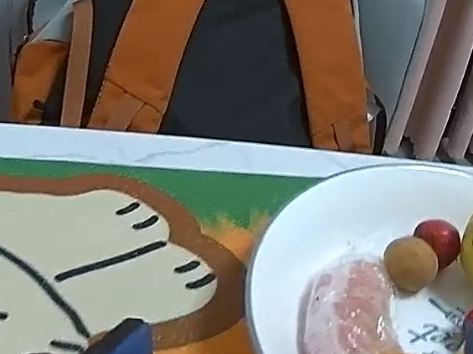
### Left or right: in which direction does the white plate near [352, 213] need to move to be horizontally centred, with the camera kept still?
Left.

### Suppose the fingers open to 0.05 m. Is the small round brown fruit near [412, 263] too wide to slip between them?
No.

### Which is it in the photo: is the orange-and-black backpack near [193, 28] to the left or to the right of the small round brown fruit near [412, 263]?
Left.

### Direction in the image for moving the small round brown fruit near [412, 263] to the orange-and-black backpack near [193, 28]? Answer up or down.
Up.

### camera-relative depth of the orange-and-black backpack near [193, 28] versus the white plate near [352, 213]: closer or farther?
Farther.

